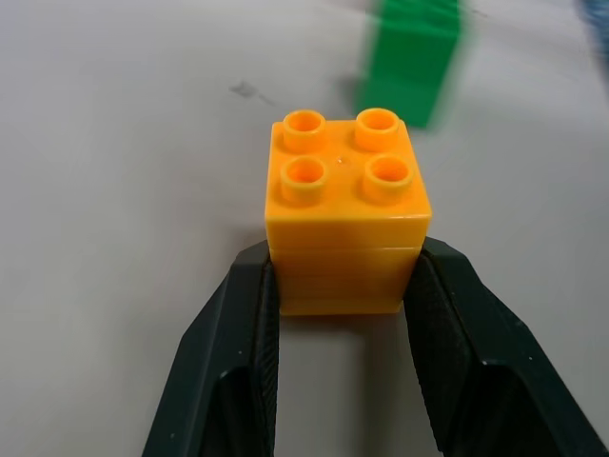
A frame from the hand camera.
what depth is the surface at (385, 184) at
A rough figure will do. Answer: About 7 centimeters from the camera.
Please give distance of the surface at (194, 352) from the yellow-orange cube near (344, 223). A rough figure will do. Answer: It's about 4 centimeters.
What is the distance between the camera and the yellow-orange cube near (344, 223)? A rough figure will do. Answer: Maybe 7 centimeters.
